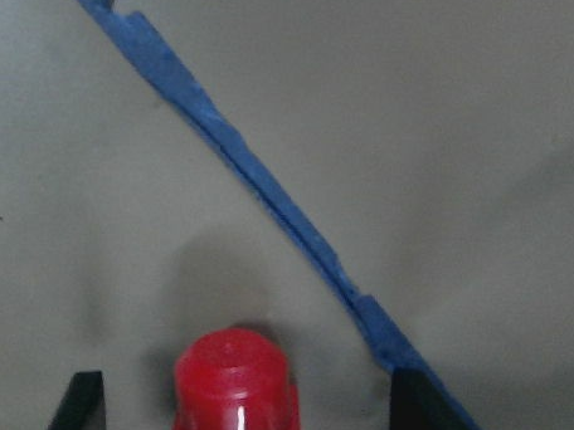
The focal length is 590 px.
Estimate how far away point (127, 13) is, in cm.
13.7
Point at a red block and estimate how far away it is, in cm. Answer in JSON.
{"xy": [238, 428], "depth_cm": 13.0}
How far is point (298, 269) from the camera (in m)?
0.15
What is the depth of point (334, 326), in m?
0.15
